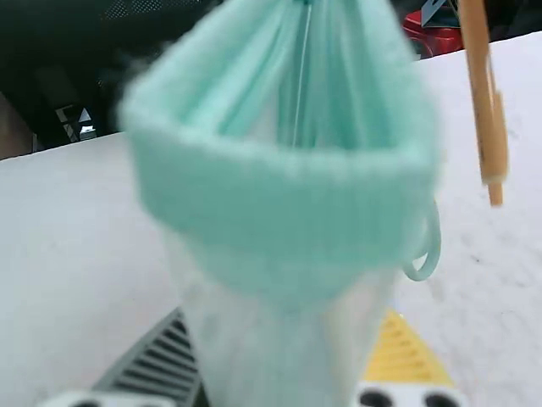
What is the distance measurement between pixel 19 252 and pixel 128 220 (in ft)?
0.291

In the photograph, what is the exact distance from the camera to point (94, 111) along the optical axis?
0.608 m

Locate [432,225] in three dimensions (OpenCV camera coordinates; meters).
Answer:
(0.128, 0.018, 0.304)

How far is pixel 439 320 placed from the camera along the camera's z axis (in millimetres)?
246

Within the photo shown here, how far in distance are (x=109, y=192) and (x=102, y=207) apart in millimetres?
20

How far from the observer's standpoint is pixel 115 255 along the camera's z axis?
0.308m

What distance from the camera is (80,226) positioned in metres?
0.336

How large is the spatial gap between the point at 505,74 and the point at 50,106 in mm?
1304

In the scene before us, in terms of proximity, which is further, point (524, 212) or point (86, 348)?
point (524, 212)

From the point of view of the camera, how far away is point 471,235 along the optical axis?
0.295 m

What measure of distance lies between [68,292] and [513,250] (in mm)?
330

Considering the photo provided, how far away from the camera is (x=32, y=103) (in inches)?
48.85

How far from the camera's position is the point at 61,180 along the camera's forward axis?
38.9cm

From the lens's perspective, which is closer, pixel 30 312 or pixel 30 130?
pixel 30 312

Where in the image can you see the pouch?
[279, 195]

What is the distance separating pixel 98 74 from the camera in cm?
54.6

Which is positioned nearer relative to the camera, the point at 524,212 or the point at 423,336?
the point at 423,336

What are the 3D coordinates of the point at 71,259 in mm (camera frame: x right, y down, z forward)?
(-160, 45, 309)
